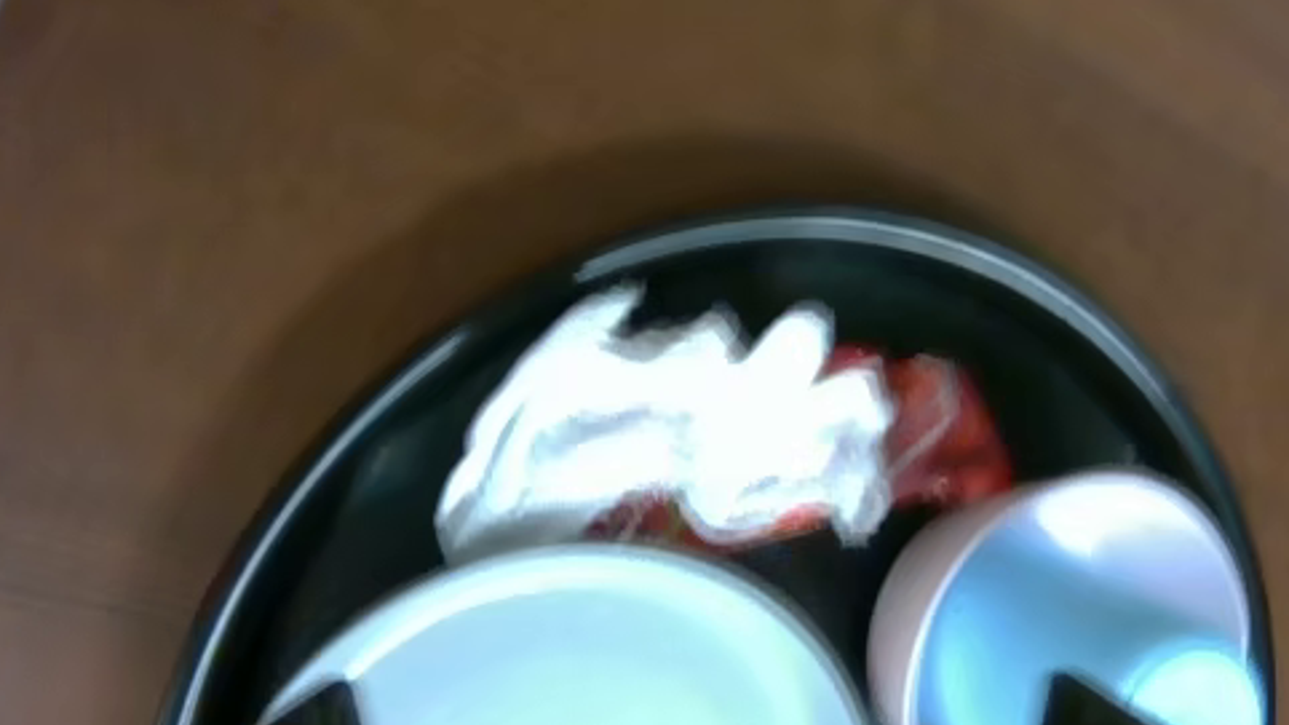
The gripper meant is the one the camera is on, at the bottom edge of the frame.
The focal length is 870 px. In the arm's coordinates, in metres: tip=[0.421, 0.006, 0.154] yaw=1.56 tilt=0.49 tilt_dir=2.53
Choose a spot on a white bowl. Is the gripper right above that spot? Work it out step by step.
White bowl: pixel (613, 723)
Going straight down, the gripper lands at: (544, 505)
Offset right in the picture ≈ 0.022 m
Offset up in the picture ≈ -0.068 m
Picture right, in the arm's axes = (cos(yaw), sin(yaw)) = (cos(1.56), sin(1.56)) = (0.011, 1.000)
Picture up, in the arm's axes = (-sin(yaw), cos(yaw)) = (-1.000, 0.011)
Move = offset right × picture right + offset up × picture up = 0.022 × (0.011, 1.000) + (-0.068) × (-1.000, 0.011) = (0.068, 0.021) m
New position = tip + move = (0.421, 0.006) + (0.068, 0.021) = (0.489, 0.027) m
Length of the move = √(0.068² + 0.021²) = 0.071 m
Lined up (within 0.02 m)? 0.071 ≥ 0.02, so no
